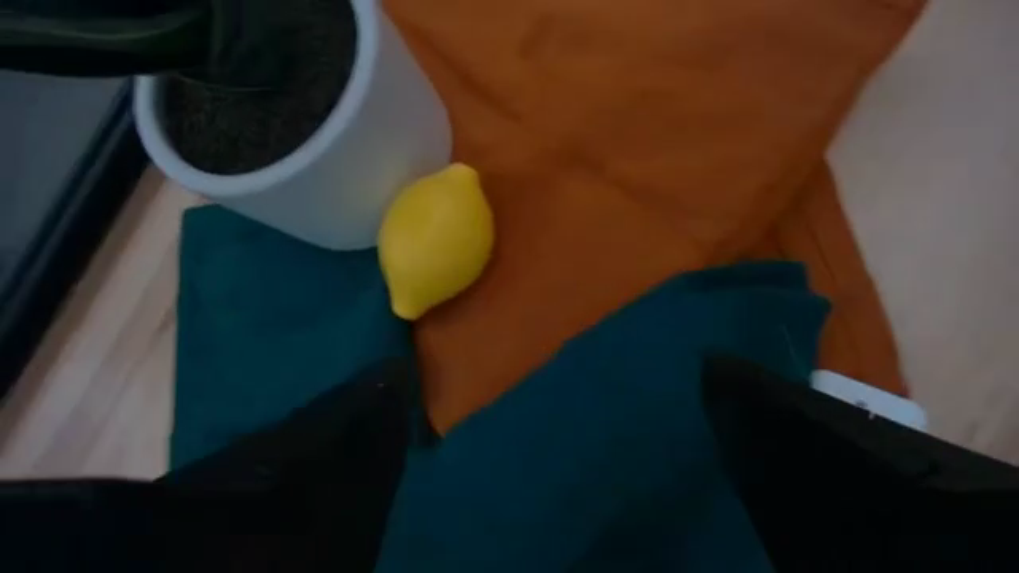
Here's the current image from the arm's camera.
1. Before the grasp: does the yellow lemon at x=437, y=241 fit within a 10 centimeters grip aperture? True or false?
true
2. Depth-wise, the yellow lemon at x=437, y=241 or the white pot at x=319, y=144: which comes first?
white pot
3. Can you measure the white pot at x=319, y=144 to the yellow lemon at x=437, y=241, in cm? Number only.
5.2
